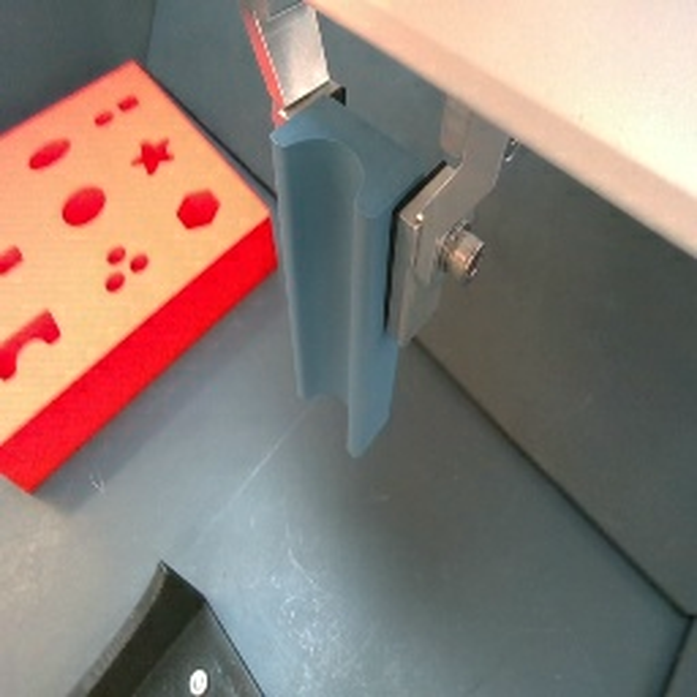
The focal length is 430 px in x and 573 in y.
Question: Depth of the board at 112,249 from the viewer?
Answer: 12.9 inches

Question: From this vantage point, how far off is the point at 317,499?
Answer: 11.7 inches

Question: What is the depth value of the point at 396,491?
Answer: 11.8 inches

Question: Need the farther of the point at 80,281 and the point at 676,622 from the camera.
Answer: the point at 80,281

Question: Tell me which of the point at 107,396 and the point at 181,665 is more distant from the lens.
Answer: the point at 107,396

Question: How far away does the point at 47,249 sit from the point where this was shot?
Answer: 12.8 inches

